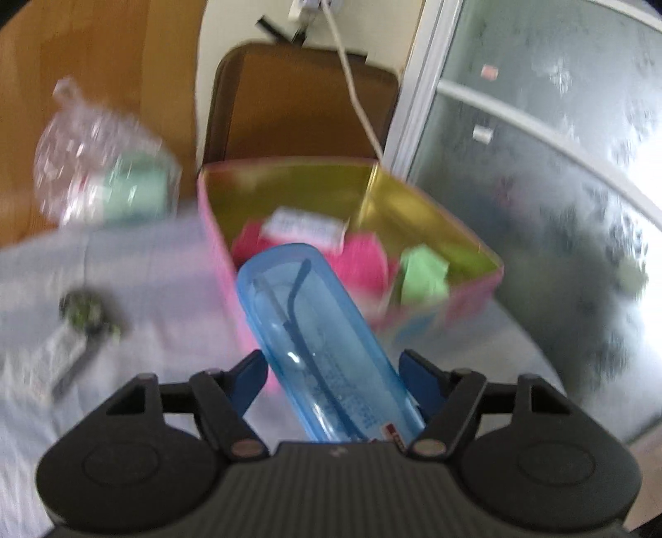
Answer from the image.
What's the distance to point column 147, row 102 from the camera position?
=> From the look of it, point column 147, row 102 is 347 millimetres from the camera.
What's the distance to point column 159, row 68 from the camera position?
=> From the look of it, point column 159, row 68 is 322 millimetres from the camera.
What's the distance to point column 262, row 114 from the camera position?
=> From the look of it, point column 262, row 114 is 441 millimetres from the camera.
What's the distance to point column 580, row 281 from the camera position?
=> From the look of it, point column 580, row 281 is 349 millimetres from the camera.
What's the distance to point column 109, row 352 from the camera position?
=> From the look of it, point column 109, row 352 is 216 millimetres from the camera.
